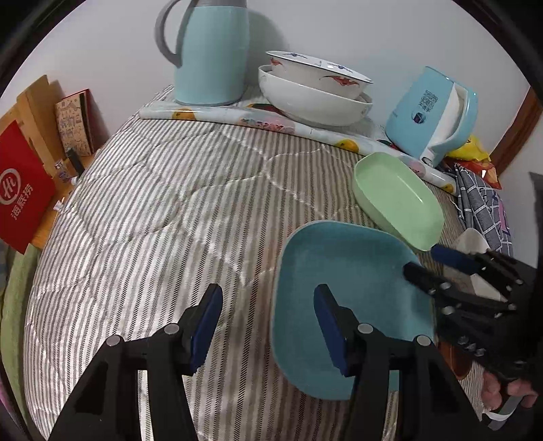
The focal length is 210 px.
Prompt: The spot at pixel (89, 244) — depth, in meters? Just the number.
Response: 0.154

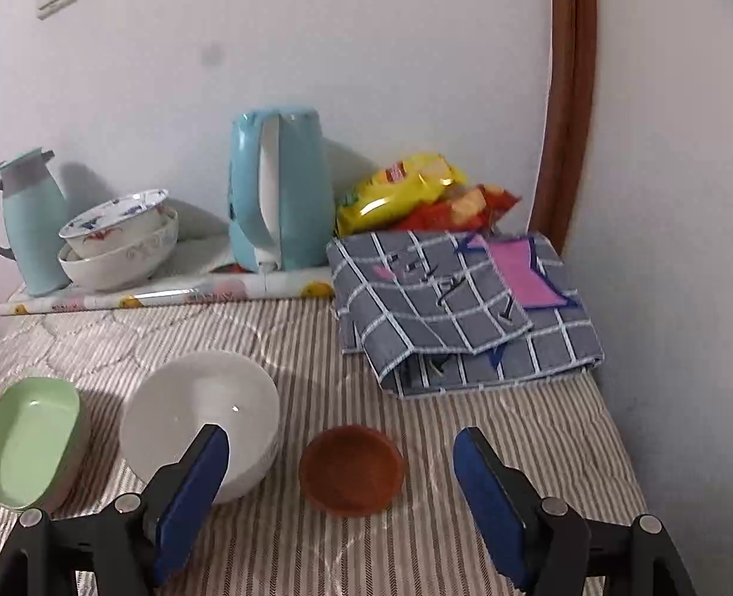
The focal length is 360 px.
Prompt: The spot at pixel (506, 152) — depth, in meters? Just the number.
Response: 0.536

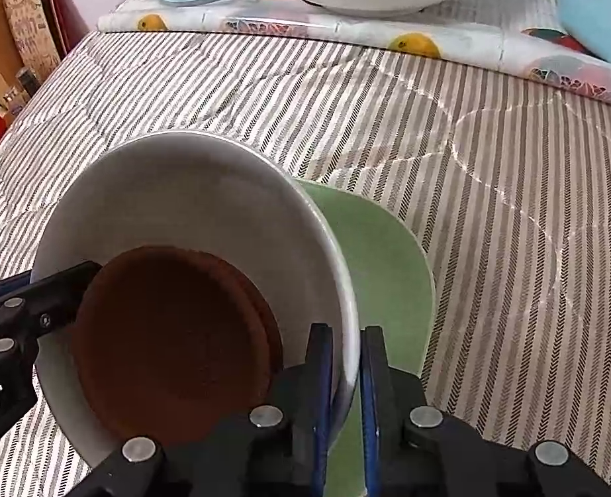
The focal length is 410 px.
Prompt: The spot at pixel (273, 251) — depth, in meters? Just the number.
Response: 0.140

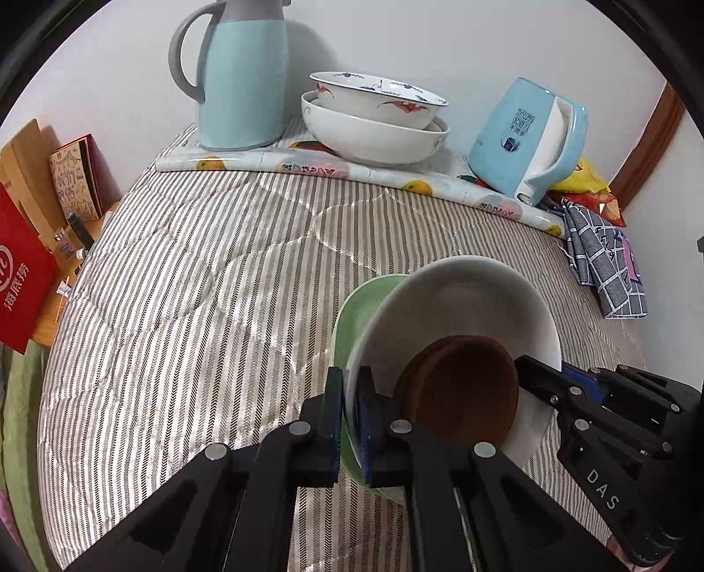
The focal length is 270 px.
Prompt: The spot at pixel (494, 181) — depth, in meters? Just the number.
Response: 0.337

